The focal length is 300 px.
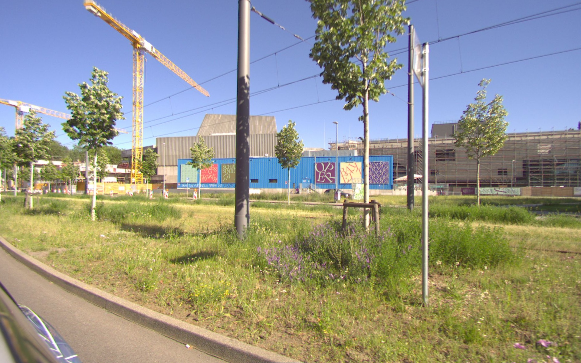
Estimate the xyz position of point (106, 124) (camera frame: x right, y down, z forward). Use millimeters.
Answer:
(-6998, -2101, 11737)

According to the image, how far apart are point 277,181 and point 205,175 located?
17597 mm

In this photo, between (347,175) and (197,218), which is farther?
(347,175)

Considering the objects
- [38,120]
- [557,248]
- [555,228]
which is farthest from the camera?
[38,120]

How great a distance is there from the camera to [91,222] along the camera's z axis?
34.1ft

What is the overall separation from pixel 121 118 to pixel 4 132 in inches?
828

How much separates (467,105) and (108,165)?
42021mm

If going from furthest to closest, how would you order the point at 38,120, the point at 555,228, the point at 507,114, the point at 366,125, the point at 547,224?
the point at 38,120 > the point at 507,114 > the point at 547,224 > the point at 555,228 > the point at 366,125

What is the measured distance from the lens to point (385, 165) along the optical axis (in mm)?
60704

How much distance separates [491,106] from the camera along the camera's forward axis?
45.2ft

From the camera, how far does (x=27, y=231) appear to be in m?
9.56

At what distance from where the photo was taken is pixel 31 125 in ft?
61.4

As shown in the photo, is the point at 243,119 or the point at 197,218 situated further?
the point at 197,218

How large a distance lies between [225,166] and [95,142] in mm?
57477

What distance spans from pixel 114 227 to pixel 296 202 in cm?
1368

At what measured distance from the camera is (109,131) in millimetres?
12535

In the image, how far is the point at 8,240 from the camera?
813cm

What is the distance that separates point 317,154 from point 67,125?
60380 millimetres

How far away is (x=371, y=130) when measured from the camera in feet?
17.9

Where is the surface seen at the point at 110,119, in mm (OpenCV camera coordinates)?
(-6943, -2351, 11935)

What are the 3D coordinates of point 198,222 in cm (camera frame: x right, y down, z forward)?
(-343, 161, 1181)

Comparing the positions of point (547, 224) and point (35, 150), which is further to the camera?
point (35, 150)

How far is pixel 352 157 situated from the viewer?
62286mm
